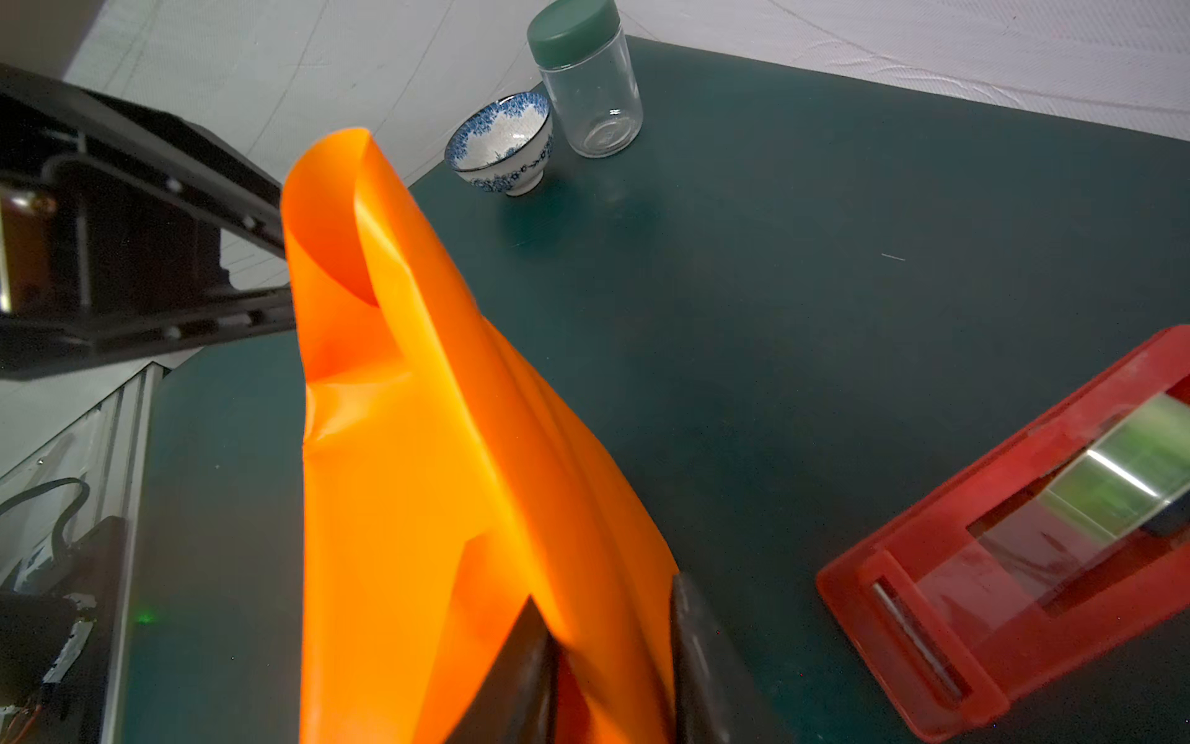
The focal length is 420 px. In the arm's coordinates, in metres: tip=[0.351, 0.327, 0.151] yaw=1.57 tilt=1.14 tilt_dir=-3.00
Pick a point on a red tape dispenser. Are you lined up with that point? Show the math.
Red tape dispenser: pixel (1031, 547)
Where the gripper would land, going straight down: (608, 597)
Offset right in the image ≈ 0.120 m
Offset up in the image ≈ 0.018 m
Image right, in the arm's axes = (cos(yaw), sin(yaw)) = (cos(1.57), sin(1.57)) = (0.001, 1.000)
Image up, in the arm's axes = (-sin(yaw), cos(yaw)) = (-1.000, 0.001)
Move = offset right · image right + offset up · image up = 0.120 · (0.001, 1.000) + 0.018 · (-1.000, 0.001) = (-0.018, 0.120) m
Target = tip + move = (0.351, 0.327) + (-0.018, 0.120) = (0.333, 0.447) m
Distance to move = √((-0.018)² + 0.120²) = 0.121 m
Lined up (within 0.02 m)? 0.121 ≥ 0.02, so no
